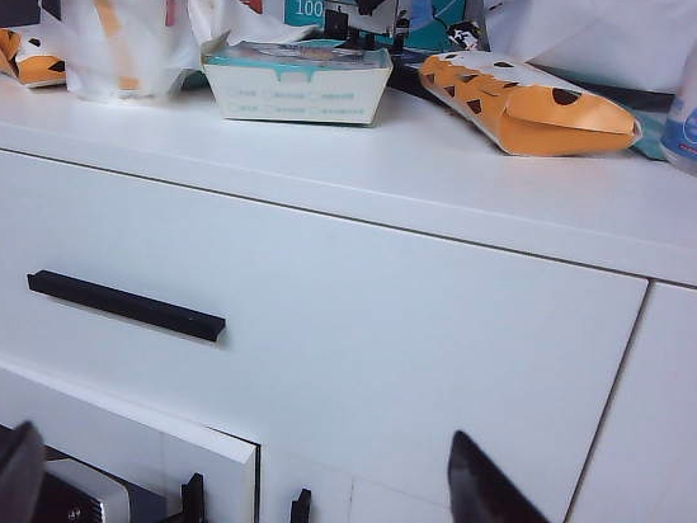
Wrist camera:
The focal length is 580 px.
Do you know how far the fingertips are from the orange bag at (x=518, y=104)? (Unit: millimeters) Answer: 287 millimeters.
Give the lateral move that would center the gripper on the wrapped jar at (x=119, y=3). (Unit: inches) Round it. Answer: 5 inches left.
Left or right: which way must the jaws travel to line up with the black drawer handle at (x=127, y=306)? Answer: Left.
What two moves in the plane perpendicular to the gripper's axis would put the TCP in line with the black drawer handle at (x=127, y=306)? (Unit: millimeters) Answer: 109 millimeters left; 170 millimeters down.
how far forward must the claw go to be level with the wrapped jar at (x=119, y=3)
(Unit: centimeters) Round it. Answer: 34 centimeters.
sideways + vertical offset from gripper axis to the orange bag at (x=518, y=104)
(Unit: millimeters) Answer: 129 millimeters right; 36 millimeters down.
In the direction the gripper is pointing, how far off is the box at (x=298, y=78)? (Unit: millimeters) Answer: 304 millimeters.
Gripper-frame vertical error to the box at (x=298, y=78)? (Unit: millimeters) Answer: 37 millimeters down.
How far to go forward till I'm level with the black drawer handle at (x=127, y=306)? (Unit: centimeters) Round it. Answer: 23 centimeters.
